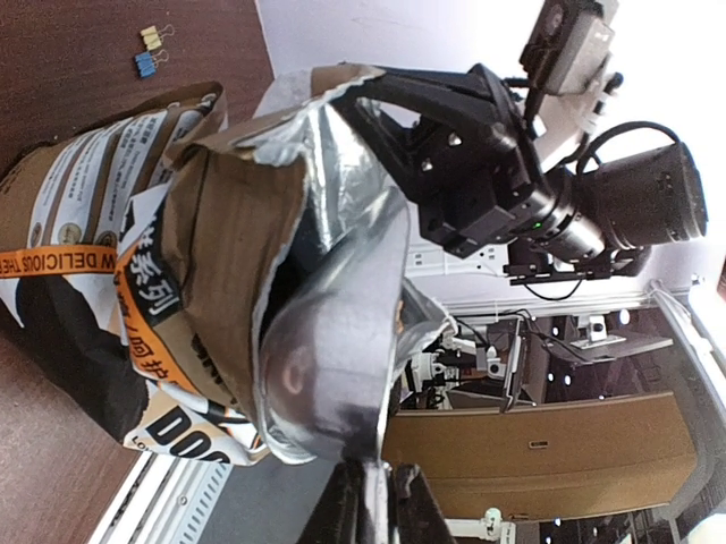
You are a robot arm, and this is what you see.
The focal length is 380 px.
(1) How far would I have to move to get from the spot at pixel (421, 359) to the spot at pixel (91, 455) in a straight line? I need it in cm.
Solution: ~132 cm
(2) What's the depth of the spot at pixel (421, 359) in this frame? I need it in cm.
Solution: ~147 cm
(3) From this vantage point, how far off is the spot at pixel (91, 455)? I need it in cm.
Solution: ~24 cm
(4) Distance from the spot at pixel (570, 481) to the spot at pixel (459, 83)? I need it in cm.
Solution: ~291 cm
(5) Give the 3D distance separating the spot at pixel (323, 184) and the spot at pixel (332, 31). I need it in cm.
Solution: ~56 cm
